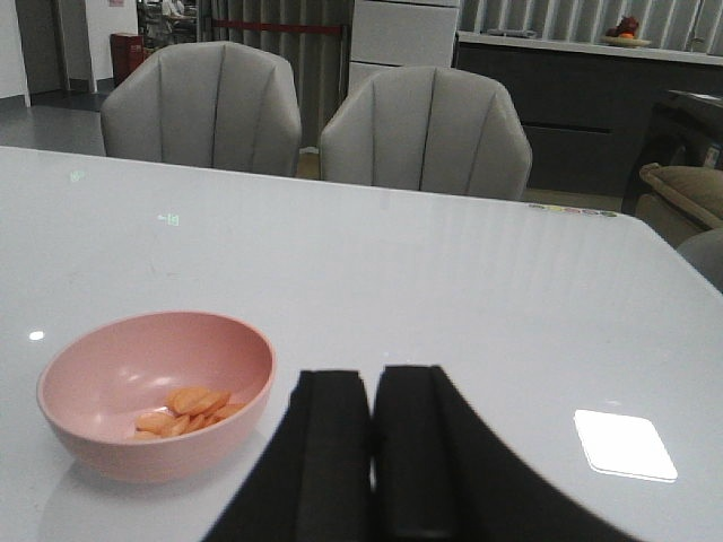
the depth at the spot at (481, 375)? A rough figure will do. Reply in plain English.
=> The spot at (481, 375) has a depth from the camera of 46 centimetres.
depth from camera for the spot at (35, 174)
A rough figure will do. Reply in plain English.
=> The camera is separated from the spot at (35, 174) by 84 centimetres.
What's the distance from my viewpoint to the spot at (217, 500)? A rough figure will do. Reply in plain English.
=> The distance between the lens and the spot at (217, 500) is 32 centimetres.
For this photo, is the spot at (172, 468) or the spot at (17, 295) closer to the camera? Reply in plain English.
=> Measured from the camera, the closer of the spot at (172, 468) and the spot at (17, 295) is the spot at (172, 468).
